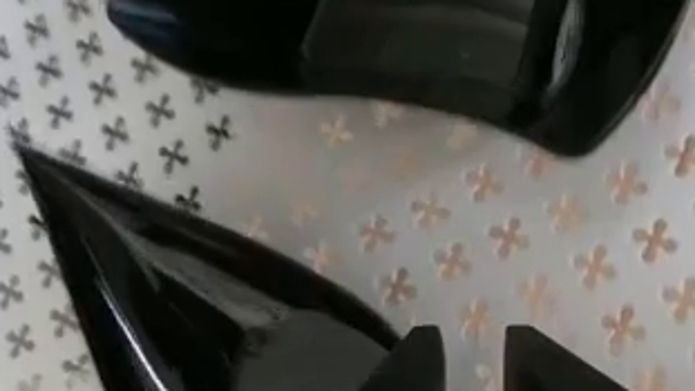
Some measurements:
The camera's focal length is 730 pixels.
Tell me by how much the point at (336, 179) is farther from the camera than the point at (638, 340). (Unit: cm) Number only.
2.7
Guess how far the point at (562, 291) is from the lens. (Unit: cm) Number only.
12.4
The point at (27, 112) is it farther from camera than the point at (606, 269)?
yes
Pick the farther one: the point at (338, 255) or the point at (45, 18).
point at (45, 18)
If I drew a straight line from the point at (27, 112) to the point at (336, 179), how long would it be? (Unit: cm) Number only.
7.7
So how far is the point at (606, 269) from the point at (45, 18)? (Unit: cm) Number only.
13.8
